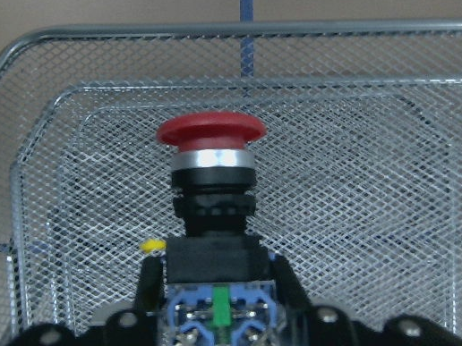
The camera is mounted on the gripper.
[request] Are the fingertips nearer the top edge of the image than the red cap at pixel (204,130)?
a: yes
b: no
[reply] b: no
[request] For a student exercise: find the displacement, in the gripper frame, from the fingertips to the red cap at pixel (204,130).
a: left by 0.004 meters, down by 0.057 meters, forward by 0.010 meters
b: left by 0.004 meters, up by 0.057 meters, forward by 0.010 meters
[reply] b: left by 0.004 meters, up by 0.057 meters, forward by 0.010 meters
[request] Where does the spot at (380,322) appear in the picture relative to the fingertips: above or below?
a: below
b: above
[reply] a: below
